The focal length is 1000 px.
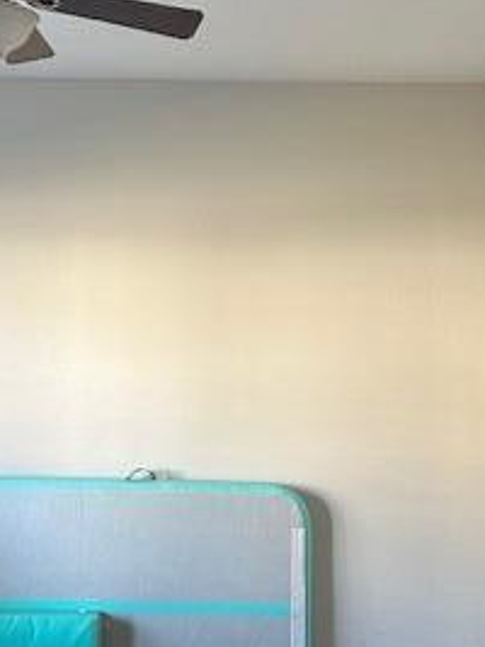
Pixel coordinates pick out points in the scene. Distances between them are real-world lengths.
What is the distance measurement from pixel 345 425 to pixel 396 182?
100cm

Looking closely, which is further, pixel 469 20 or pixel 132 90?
pixel 132 90

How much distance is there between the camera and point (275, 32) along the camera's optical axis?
3449mm

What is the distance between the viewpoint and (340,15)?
3.28 metres

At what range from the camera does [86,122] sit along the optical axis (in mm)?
4064

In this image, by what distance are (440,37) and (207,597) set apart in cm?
225

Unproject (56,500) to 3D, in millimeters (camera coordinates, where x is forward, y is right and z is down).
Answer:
(3913, -738, 704)

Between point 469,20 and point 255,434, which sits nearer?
point 469,20

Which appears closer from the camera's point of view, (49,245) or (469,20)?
(469,20)

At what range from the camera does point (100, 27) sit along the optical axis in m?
3.41

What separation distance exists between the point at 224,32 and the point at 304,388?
1428mm

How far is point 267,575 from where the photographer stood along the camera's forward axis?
3915 millimetres

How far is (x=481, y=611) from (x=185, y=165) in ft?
7.05

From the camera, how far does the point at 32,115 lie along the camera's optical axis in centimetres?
406

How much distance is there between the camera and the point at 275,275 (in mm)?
4066

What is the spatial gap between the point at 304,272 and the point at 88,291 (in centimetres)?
88

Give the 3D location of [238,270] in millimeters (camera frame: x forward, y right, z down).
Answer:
(4063, -18, -214)

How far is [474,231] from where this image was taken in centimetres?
409

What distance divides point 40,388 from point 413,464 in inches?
60.6

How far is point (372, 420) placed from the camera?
159 inches

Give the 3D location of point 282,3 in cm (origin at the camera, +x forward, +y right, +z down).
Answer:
(317, 12, -99)
